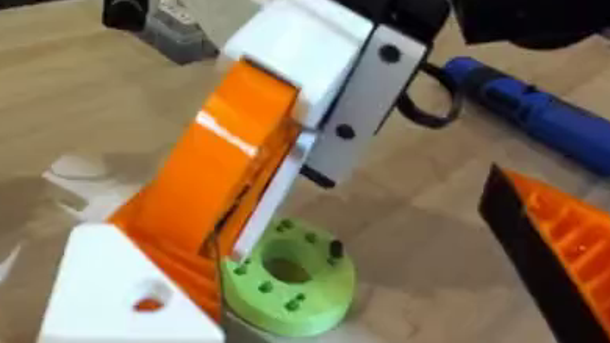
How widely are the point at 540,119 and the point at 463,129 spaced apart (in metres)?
0.067

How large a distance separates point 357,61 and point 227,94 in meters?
0.062

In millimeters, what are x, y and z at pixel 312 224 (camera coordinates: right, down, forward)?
(4, 38, 411)

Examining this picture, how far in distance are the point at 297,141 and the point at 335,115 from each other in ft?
0.104

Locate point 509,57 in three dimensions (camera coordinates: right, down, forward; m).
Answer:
(0.246, -0.140, 0.737)

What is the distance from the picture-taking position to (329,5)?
16.4cm

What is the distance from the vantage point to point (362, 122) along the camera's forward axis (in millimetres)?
198

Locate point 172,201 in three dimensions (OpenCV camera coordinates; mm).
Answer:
(-27, 6, 113)

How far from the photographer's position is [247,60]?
0.468 feet

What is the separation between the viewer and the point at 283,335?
0.322 meters

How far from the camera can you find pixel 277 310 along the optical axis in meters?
0.315

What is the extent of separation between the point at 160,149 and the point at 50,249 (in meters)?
0.126

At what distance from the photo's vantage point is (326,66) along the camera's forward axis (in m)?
0.151

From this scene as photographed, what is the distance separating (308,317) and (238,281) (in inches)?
1.71

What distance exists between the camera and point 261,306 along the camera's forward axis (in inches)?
12.37

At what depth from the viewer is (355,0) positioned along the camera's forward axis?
172mm

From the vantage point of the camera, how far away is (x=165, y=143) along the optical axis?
44.4 cm
